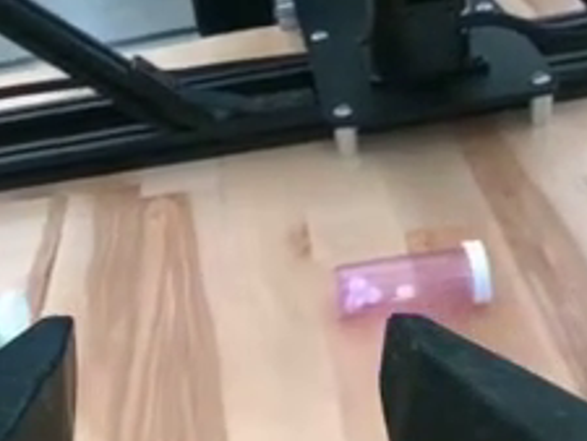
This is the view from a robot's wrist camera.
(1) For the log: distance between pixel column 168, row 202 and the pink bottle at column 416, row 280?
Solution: 15.9 cm
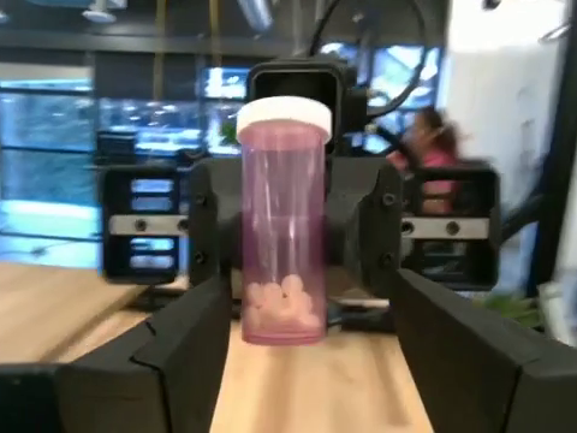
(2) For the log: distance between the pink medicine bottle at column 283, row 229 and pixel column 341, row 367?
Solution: 48.5 cm
